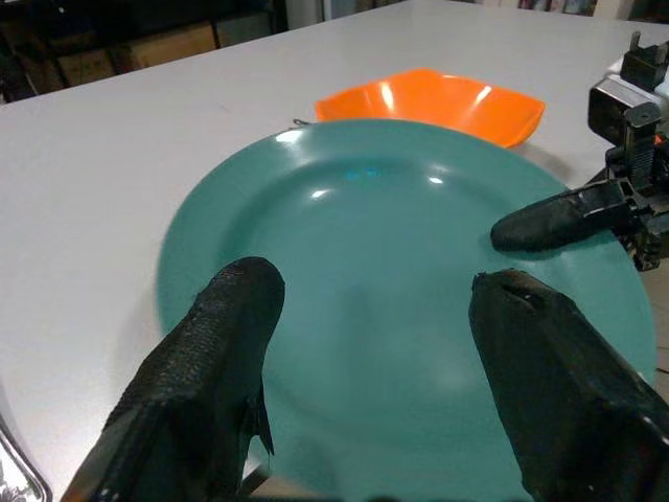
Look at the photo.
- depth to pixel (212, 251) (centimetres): 21.4
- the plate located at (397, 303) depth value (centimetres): 21.1
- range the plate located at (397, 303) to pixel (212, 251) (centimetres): 9.6
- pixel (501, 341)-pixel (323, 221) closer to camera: pixel (501, 341)
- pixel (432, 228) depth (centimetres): 25.1
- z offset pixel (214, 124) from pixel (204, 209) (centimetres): 27.0
